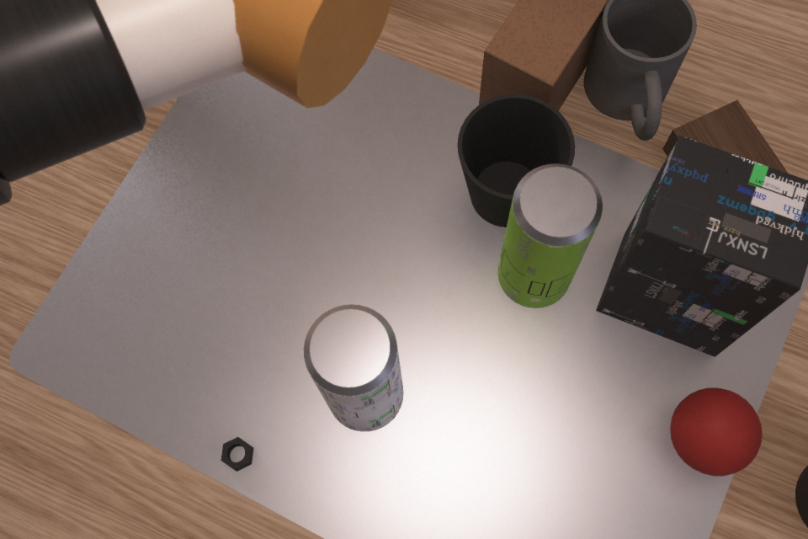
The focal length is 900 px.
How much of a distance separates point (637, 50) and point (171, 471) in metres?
0.473

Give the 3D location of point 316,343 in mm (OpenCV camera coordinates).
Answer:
(-49, 41, 505)

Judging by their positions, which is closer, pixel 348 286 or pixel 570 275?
pixel 570 275

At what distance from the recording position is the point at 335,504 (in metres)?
0.607

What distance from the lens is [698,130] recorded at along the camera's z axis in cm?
65.6

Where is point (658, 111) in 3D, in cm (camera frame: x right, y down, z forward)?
(17.7, -10.9, 62.4)

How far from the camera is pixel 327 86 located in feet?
1.253

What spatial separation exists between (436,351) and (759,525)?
9.59 inches

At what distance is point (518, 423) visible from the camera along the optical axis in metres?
0.621

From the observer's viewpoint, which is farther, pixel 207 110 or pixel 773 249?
pixel 207 110

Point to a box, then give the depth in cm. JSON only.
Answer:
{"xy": [709, 248], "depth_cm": 49.4}

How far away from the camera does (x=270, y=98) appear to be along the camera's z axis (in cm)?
71.0

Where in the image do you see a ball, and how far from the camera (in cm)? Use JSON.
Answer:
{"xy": [715, 431], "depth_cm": 56.1}

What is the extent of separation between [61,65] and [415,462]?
1.243 feet

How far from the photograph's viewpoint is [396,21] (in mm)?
731

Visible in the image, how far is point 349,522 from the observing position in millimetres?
603

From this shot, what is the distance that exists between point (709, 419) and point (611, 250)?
0.150 m

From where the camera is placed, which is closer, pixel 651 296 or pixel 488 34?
pixel 651 296

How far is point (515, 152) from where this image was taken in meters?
0.671
